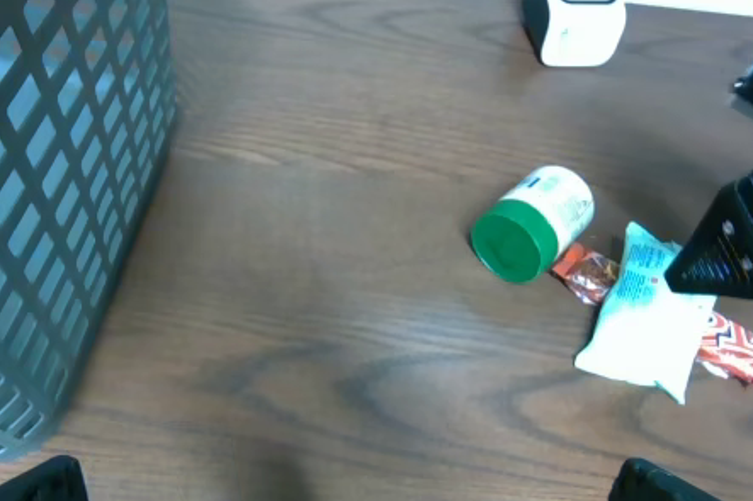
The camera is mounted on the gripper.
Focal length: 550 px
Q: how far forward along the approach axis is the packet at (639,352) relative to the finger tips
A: 29.0 cm
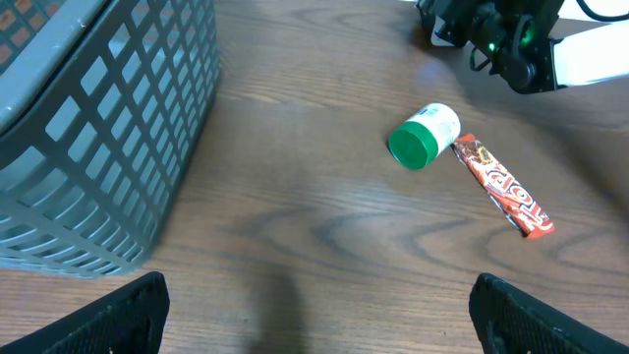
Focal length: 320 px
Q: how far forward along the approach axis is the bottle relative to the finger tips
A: 33.4 cm
